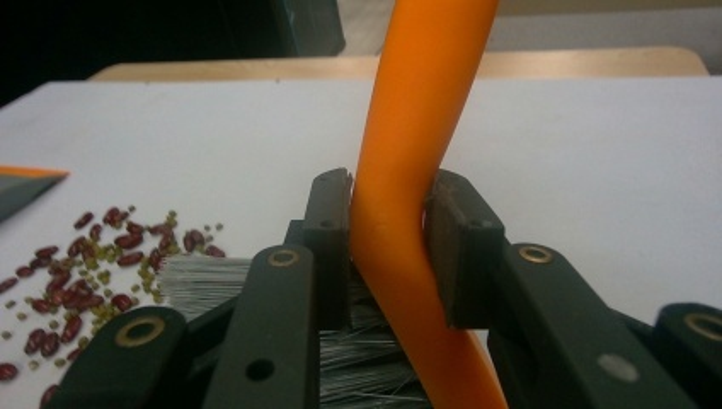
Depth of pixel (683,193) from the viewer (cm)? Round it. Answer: It's roughly 21 centimeters from the lens.
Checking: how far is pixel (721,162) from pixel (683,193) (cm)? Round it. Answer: 4 centimeters or so.
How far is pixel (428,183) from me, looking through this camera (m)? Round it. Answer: Roughly 0.09 meters from the viewpoint.
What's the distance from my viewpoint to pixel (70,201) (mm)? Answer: Maybe 311 millimeters.
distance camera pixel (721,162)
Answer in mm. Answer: 221 millimeters or so.
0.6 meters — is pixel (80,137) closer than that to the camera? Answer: Yes.
